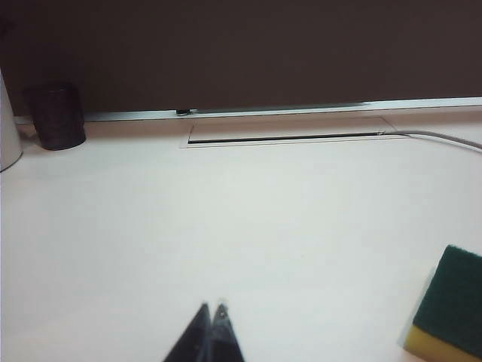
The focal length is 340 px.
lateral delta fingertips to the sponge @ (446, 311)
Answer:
Just about 0.15 m right.
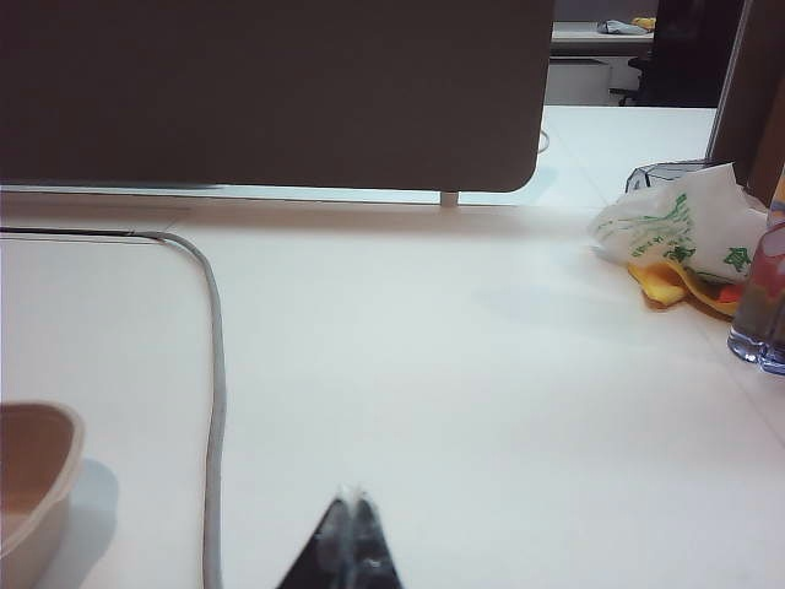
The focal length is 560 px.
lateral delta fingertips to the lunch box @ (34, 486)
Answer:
Just about 0.18 m left.
